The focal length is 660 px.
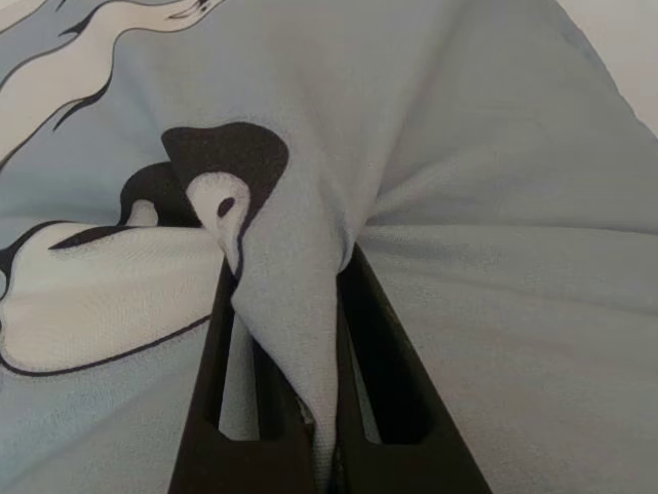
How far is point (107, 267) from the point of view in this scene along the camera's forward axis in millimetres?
157

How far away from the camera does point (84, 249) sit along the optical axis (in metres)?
0.164

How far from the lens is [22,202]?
0.193 meters

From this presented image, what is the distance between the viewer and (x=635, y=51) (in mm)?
525

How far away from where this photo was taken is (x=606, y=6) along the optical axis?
55.0 centimetres

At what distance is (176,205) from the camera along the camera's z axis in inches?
6.35
